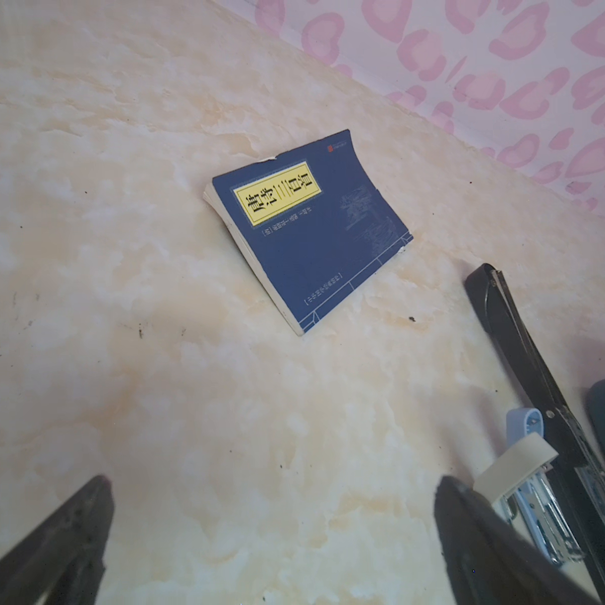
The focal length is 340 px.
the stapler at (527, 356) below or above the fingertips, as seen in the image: above
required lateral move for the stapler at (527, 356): right
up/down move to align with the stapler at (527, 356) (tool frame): down: 9.7cm
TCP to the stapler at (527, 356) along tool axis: 19.9cm
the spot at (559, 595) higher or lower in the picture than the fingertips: lower
